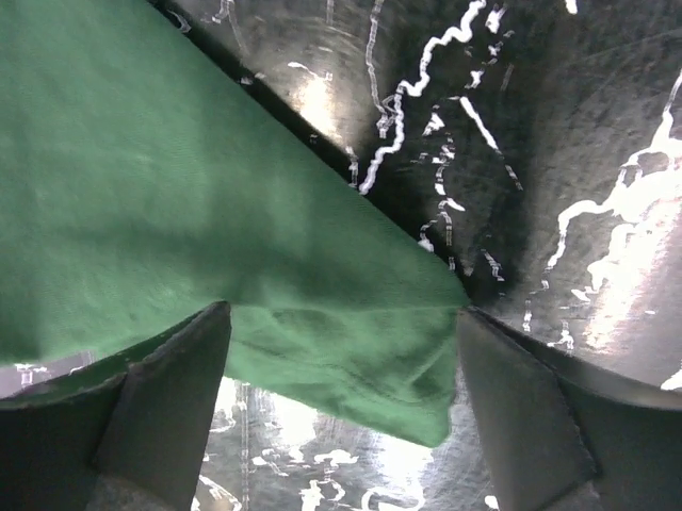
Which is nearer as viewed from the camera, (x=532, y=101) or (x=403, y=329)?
(x=532, y=101)

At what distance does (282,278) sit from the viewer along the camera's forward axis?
15.1 centimetres

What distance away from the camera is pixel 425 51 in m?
0.114

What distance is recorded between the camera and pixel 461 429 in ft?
0.589

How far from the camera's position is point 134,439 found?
0.274 ft

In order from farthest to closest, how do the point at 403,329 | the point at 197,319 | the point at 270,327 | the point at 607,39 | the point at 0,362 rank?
the point at 0,362 > the point at 270,327 > the point at 403,329 > the point at 197,319 > the point at 607,39

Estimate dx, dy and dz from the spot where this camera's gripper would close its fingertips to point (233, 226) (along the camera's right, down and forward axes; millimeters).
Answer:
(-39, -32, 2)

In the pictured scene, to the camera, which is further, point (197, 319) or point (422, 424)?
point (422, 424)

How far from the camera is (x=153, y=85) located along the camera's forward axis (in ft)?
0.447

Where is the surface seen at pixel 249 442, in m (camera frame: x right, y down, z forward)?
(-0.054, 0.103, 0.233)

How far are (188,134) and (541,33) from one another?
0.110 m

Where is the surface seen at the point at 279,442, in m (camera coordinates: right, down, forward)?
(-0.035, 0.099, 0.225)

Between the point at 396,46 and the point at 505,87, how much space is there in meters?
0.032

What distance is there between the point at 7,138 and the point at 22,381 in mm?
190

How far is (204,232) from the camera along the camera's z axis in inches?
6.15

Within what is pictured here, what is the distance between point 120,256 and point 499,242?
0.149 metres

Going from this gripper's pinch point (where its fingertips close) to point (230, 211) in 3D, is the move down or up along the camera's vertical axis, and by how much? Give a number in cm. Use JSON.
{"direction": "up", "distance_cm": 3.7}

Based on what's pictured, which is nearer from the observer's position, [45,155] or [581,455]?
[581,455]

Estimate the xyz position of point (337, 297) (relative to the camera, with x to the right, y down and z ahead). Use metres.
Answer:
(-0.003, 0.013, 0.150)

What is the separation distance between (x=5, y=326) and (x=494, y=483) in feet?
0.778

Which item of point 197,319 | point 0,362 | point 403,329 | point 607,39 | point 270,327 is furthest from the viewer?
point 0,362

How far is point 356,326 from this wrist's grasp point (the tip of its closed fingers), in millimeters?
16

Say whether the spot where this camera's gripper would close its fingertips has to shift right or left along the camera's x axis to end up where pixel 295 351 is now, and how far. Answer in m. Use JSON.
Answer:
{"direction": "left", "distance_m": 0.020}

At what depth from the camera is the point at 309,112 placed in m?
0.132

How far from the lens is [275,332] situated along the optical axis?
17.9cm

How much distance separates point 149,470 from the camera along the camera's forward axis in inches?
3.53

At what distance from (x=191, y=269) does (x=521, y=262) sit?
0.121 meters
